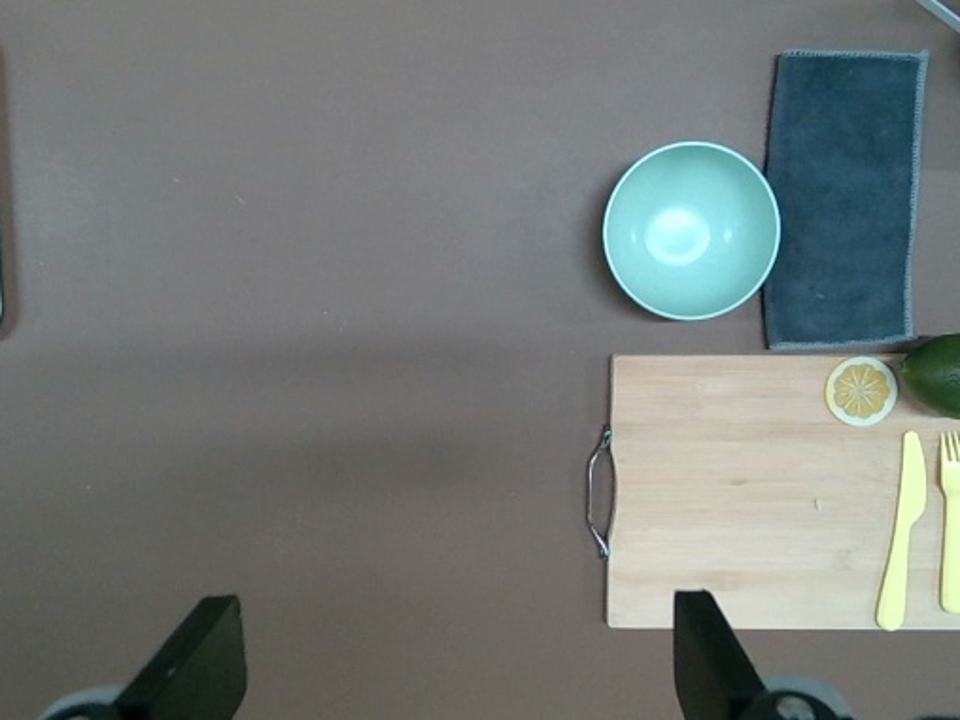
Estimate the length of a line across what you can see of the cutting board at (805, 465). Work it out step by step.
True span ≈ 23.5 cm
Edge pixels: (803, 627), (808, 355)
Apparent span = √((808 − 803)² + (627 − 355)²) = 272 px
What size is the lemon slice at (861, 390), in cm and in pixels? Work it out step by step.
True span ≈ 5.8 cm
Edge pixels: (861, 356), (861, 426)
Apparent span = 426 − 356 = 70 px
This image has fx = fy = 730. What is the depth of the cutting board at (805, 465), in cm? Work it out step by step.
Depth = focal length × true span ÷ apparent span = 730 × 23.5 ÷ 272 = 63.1 cm
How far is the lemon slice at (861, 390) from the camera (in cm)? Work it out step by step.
Depth = focal length × true span ÷ apparent span = 730 × 5.8 ÷ 70 = 60.5 cm
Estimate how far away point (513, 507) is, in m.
0.63
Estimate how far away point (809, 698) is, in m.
0.10
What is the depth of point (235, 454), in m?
0.62
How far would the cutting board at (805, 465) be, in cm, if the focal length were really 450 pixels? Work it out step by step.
Depth = focal length × true span ÷ apparent span = 450 × 23.5 ÷ 272 = 38.9 cm
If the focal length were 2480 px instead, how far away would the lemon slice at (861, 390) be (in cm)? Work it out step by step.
Depth = focal length × true span ÷ apparent span = 2480 × 5.8 ÷ 70 = 205.5 cm
